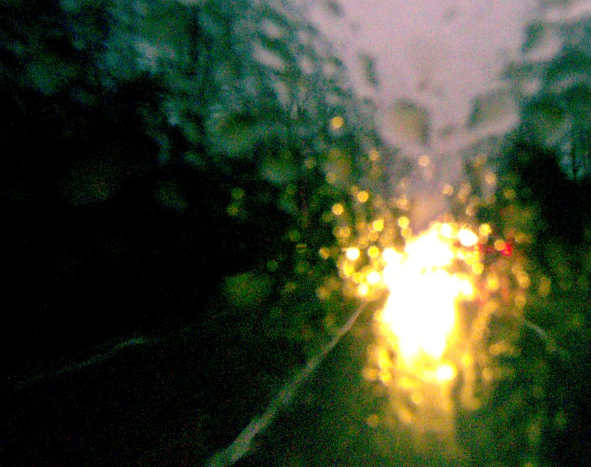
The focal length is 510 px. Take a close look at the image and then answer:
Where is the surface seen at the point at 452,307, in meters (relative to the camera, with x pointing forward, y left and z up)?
(12.42, -3.90, -1.86)

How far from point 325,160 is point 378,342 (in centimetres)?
3741

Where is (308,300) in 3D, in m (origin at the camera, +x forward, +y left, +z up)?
(17.04, -0.41, -2.18)

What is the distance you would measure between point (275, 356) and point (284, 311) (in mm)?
6024

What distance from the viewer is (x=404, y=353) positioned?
299 inches

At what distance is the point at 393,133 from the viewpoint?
70985 mm

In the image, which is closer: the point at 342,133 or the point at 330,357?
the point at 330,357

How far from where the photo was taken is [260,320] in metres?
12.9

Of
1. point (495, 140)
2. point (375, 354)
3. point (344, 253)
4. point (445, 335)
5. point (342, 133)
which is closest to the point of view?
point (375, 354)

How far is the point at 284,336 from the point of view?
403 inches

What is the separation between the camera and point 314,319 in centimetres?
1201

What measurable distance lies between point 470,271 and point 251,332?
16.6 metres

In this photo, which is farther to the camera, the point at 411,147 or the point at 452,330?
the point at 411,147

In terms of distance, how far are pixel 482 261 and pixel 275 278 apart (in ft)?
39.4

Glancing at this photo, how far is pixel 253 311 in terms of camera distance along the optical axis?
15346 millimetres

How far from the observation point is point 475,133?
66.4 meters

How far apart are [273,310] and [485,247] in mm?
13343

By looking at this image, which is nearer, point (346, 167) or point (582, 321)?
point (582, 321)

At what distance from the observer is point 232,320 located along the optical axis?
1396cm

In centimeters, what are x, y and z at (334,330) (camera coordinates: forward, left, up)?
(1021, -75, -193)

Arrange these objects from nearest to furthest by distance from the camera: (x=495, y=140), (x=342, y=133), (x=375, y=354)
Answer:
(x=375, y=354) → (x=342, y=133) → (x=495, y=140)

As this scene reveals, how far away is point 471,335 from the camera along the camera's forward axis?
8487 mm

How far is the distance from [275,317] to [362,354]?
18.8 feet
